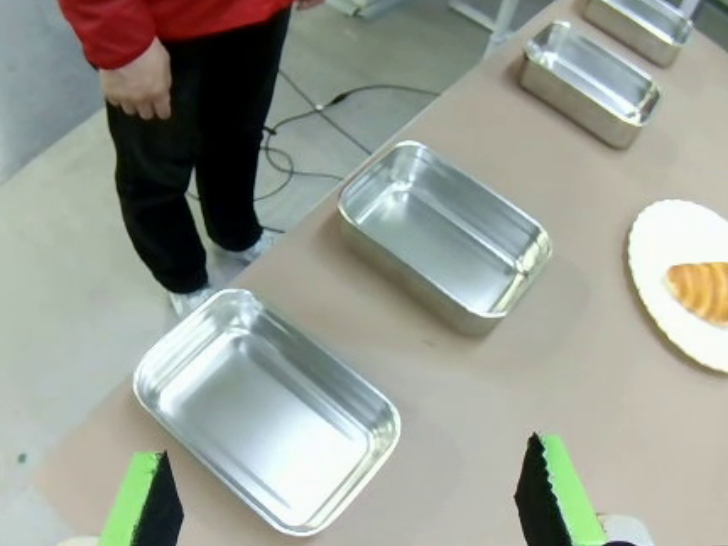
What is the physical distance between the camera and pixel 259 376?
50.3cm

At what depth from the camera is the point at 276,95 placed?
195.7 centimetres

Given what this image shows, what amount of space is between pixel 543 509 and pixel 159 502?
0.08 metres

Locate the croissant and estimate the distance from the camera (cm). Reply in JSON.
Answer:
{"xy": [713, 291], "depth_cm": 59.8}

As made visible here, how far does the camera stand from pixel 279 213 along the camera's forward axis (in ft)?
5.62

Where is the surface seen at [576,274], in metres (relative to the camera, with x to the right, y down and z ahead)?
(0.224, 0.000, 0.618)

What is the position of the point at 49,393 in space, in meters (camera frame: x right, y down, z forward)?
(-0.767, 0.292, 1.346)

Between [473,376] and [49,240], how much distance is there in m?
1.43

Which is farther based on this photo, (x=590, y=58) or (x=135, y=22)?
(x=590, y=58)

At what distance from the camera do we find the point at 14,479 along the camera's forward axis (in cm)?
121.8

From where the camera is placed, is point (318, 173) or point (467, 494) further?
point (318, 173)

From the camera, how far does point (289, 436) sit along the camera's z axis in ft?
1.58

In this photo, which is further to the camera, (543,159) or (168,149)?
(168,149)

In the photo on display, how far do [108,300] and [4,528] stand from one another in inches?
25.39

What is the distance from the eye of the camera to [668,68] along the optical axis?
2.869ft

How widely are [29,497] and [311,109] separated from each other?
142.1 centimetres

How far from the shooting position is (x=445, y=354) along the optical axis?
0.55 metres

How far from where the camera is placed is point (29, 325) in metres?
1.42
